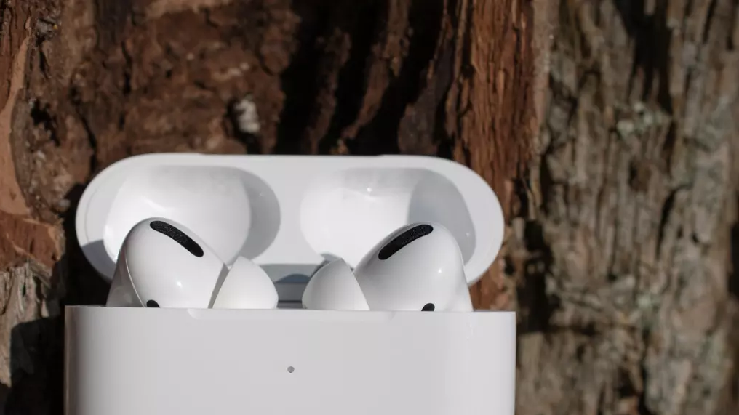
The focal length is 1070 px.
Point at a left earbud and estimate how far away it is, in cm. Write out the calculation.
Position in the image: (184, 273)
Opposite edges: (118, 259), (276, 292)
Size in the image = sqrt((276 - 118)^2 + (292 - 259)^2) = 161 px
Real size: about 2.2 cm
Distance from the camera = focal length * real size / size in the image = 1070 * 2.2 / 161 = 14.6 cm
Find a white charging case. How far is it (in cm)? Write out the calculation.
Position in the image: (289, 363)
Opposite edges: (65, 356), (512, 359)
Size in the image = sqrt((512 - 65)^2 + (359 - 356)^2) = 447 px
Real size: about 6.1 cm
Distance from the camera = focal length * real size / size in the image = 1070 * 6.1 / 447 = 14.6 cm
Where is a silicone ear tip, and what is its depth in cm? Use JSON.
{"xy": [334, 288], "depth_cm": 14.6}
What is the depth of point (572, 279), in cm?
17.4
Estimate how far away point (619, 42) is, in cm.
17.2
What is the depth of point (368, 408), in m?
0.146
